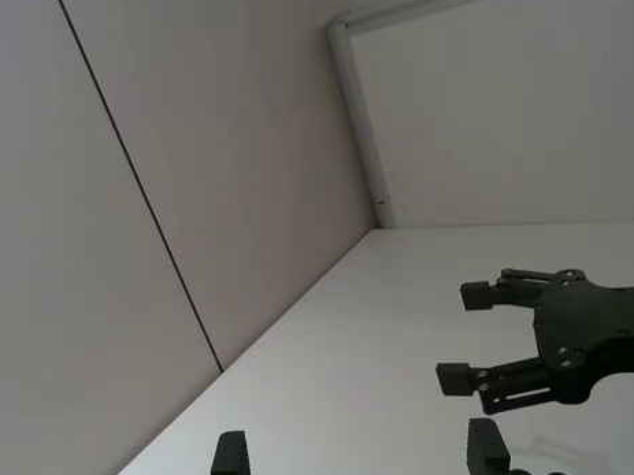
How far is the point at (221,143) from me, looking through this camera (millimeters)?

684 mm

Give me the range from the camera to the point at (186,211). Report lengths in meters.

0.64 m

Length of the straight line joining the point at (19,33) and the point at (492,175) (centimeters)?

63 cm

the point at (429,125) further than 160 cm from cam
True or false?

False

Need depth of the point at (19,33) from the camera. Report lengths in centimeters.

49 cm

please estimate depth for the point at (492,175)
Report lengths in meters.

0.82 m

